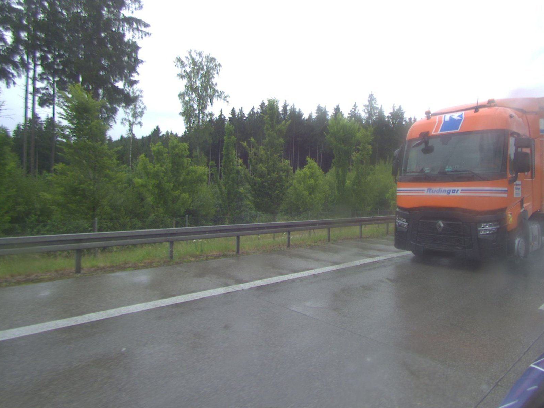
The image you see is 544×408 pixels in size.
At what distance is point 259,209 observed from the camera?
1496cm

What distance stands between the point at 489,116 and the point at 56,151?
11190 millimetres

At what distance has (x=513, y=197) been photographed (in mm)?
6865

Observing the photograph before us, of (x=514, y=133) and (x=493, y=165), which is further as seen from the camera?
(x=493, y=165)

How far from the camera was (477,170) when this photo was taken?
11038 millimetres

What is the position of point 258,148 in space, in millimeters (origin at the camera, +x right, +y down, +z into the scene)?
(-618, -2380, 14982)

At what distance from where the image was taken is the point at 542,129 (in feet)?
27.4

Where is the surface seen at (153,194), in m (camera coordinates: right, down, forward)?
(-3.92, -0.31, 11.13)

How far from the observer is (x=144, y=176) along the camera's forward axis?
1117cm

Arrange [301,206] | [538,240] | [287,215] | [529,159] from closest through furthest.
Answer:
[529,159]
[538,240]
[301,206]
[287,215]

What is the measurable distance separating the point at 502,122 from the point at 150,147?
9878mm

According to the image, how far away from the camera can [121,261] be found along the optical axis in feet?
29.3

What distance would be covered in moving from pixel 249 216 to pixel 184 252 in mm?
25788

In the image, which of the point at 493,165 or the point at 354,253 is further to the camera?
the point at 354,253

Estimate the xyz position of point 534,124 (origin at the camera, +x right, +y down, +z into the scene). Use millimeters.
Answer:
(6255, -1810, 8057)

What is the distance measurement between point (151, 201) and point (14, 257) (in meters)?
5.67

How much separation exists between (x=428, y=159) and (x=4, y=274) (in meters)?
11.1

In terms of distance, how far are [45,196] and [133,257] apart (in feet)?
10.0

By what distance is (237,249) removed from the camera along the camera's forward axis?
36.0 feet

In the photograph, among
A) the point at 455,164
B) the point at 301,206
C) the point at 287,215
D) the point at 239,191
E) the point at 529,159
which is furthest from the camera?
the point at 287,215

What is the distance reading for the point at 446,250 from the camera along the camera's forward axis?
765 cm

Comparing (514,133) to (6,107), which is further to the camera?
(6,107)

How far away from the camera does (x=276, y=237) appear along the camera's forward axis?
12.5 metres
